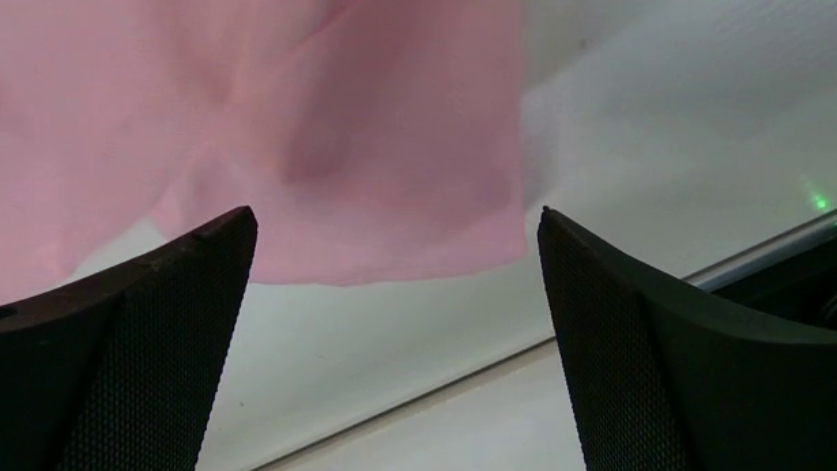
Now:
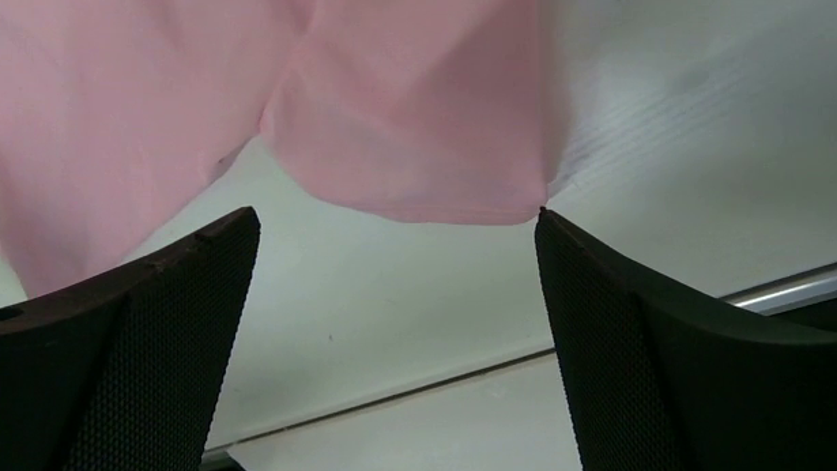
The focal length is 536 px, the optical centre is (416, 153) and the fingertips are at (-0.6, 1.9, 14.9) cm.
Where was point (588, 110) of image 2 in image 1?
[550, 153]
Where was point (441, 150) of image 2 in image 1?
[400, 214]
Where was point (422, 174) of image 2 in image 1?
[375, 239]
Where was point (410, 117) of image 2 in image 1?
[358, 185]
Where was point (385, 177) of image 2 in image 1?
[329, 246]
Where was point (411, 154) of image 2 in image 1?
[363, 221]
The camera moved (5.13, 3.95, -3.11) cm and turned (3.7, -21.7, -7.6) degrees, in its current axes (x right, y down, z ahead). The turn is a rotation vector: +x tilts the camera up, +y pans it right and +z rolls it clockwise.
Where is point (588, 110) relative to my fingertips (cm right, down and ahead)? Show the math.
In image 1: (550, 153)
Lens distortion: small
Corrected for the turn = (550, 153) rotated by (-3.7, 21.7, 7.6) degrees = (798, 228)
Parallax in x = 798 − 588 = 210 px
Pixels from centre = 798 − 416 = 382 px
Depth = (focal length × move right − pixels from centre × move ahead) / parallax = (536 × 5.13 − 382 × (-3.11)) / 210 = (2749.68 − (-1188.02)) / 210 = 3937.7 / 210 = 18.8 cm
Right of the camera = (x − centre x) × depth / focal length = (588 − 416) × 18.8 / 536 = 6.0 cm
Down from the camera = (y − centre y) × depth / focal length = (110 − 153) × 18.8 / 536 = -1.5 cm
From the fingertips = (right, down, depth) − fingertips = (6.0, -1.5, 18.8) − (-0.6, 1.9, 14.9) = (6.6, -3.4, 3.9) cm
Would closing now pinch that exact spot? no
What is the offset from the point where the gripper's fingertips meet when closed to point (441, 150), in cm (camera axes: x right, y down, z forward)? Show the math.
In image 1: (400, 214)
Lens distortion: small
Corrected for the turn = (400, 214) rotated by (-3.7, 21.7, 7.6) degrees = (600, 266)
Parallax in x = 600 − 441 = 159 px
Pixels from centre = 600 − 416 = 184 px
Depth = (focal length × move right − pixels from centre × move ahead) / parallax = (536 × 5.13 − 184 × (-3.11)) / 159 = (2749.68 − (-572.24)) / 159 = 3321.92 / 159 = 20.9 cm
Right of the camera = (x − centre x) × depth / focal length = (441 − 416) × 20.9 / 536 = 1.0 cm
Down from the camera = (y − centre y) × depth / focal length = (150 − 153) × 20.9 / 536 = -0.1 cm
From the fingertips = (right, down, depth) − fingertips = (1.0, -0.1, 20.9) − (-0.6, 1.9, 14.9) = (1.6, -2.0, 6.0) cm
Would closing now pinch that exact spot? no
